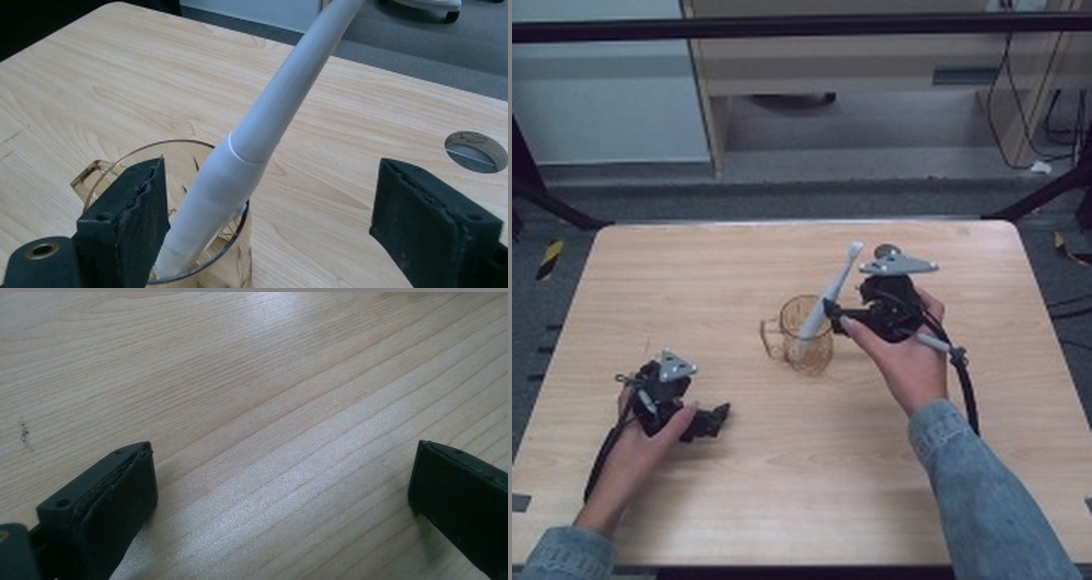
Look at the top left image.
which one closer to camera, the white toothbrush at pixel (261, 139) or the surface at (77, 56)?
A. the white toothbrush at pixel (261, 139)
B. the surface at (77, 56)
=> A
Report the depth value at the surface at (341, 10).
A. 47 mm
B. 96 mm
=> B
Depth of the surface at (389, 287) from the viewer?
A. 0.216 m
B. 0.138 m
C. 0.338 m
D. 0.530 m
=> A
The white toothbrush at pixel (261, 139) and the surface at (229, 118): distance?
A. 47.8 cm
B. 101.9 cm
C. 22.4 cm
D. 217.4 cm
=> C
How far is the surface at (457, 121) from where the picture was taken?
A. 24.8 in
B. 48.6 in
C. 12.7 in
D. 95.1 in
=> C
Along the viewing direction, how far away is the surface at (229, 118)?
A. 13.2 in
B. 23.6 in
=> A
